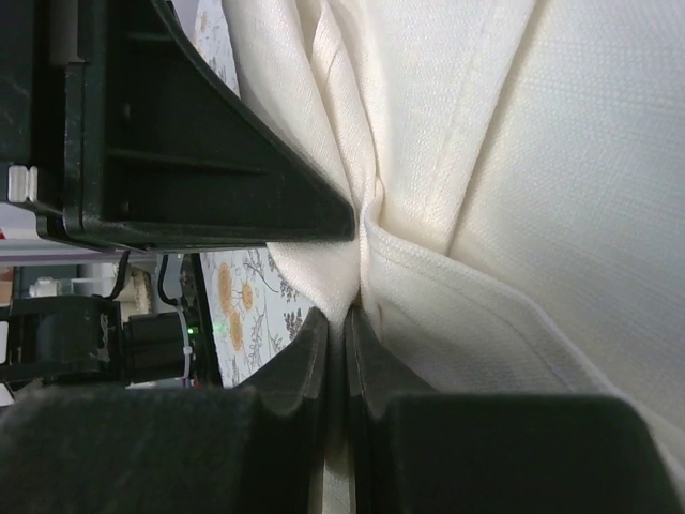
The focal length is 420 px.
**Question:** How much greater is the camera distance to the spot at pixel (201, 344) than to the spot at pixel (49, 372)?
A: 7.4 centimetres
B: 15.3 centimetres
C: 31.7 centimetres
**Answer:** A

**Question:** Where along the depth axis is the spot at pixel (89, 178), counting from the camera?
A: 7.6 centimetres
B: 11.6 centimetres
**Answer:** B

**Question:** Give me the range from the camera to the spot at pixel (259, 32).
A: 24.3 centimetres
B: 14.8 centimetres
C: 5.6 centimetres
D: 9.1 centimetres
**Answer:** B

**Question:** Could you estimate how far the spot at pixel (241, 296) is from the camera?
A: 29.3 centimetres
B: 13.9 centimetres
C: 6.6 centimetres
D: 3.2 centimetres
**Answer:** A

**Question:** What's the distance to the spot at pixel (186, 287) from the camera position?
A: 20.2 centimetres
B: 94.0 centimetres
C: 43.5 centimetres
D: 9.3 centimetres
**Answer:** C

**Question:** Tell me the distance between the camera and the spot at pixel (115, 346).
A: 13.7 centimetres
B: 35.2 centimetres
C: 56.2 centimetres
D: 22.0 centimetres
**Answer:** B

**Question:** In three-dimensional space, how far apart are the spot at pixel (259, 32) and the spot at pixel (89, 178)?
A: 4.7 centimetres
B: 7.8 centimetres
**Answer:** B

